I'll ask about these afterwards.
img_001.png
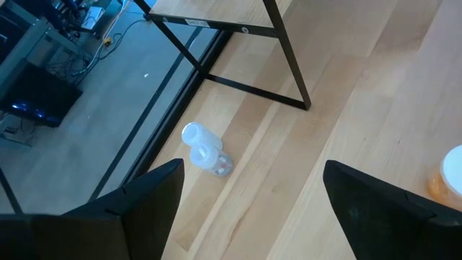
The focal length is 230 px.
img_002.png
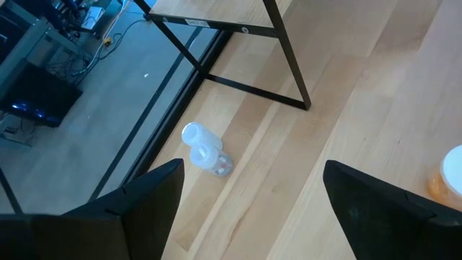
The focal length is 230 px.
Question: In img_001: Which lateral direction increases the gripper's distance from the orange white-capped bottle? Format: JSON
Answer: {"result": "left"}

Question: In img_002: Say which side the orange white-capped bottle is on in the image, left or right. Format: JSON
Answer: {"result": "right"}

